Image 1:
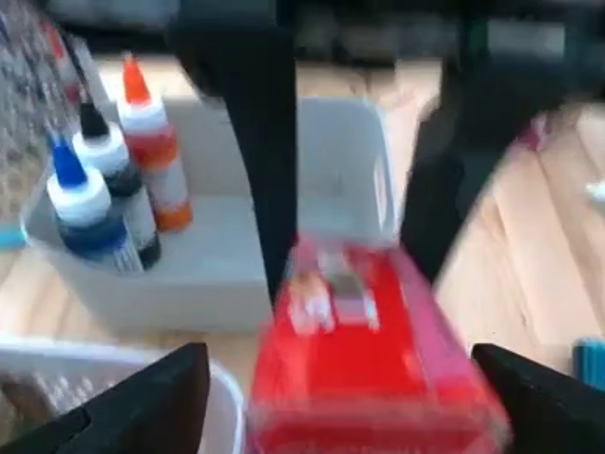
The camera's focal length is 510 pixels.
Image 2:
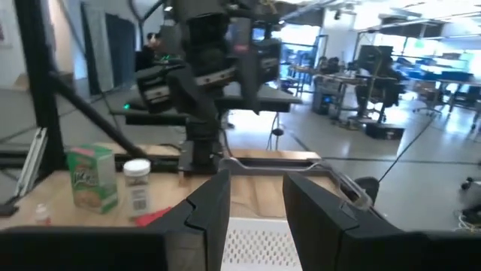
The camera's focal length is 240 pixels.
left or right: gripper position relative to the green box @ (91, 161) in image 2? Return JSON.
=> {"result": "right"}
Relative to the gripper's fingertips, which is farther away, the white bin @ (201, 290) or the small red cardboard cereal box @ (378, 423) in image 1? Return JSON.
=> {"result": "white bin"}
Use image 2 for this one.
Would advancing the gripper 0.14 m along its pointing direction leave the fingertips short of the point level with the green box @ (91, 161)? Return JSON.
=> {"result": true}
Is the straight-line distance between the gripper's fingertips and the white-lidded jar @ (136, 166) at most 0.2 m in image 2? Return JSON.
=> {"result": false}
